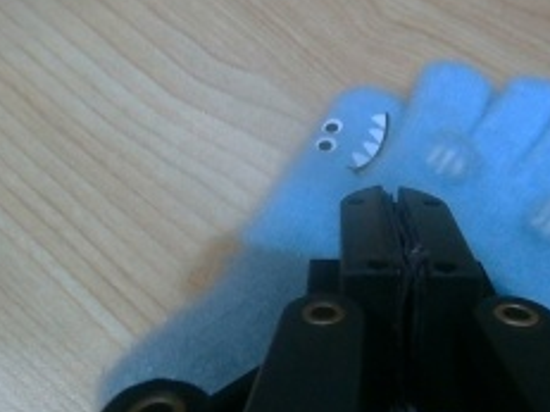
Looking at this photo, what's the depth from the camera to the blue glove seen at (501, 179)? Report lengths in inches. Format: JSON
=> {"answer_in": 3.9}
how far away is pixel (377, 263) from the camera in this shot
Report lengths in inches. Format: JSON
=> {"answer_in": 3.1}
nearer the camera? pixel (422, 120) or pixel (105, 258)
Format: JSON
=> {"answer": "pixel (422, 120)"}
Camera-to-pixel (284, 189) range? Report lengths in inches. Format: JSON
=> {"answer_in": 5.0}
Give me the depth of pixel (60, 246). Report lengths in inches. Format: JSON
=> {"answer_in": 5.4}
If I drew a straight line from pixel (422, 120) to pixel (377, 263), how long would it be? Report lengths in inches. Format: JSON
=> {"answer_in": 1.9}
